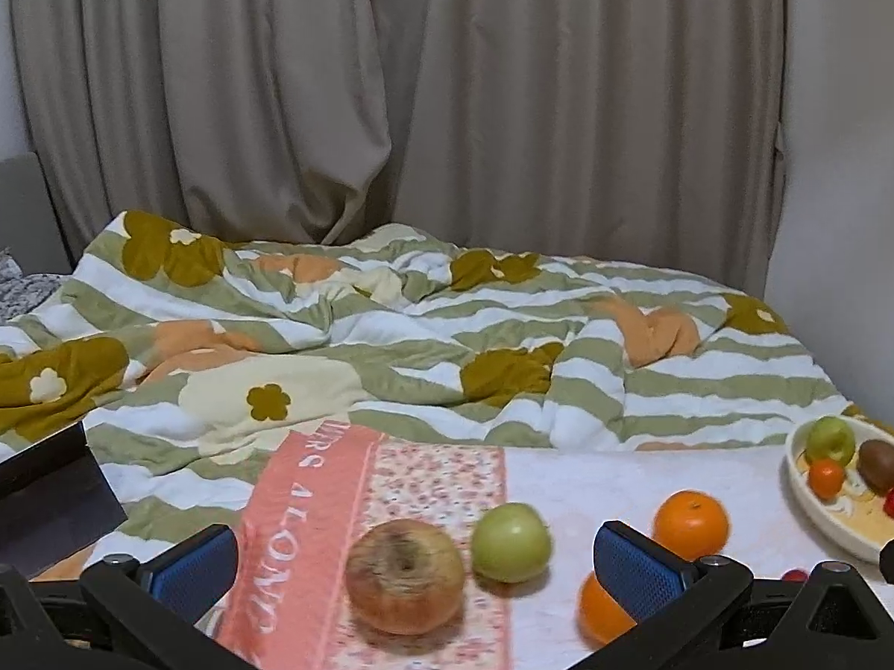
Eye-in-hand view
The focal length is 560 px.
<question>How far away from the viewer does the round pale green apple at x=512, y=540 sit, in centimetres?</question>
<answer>34.3 cm</answer>
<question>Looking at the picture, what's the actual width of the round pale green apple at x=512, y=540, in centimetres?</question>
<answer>5.3 cm</answer>
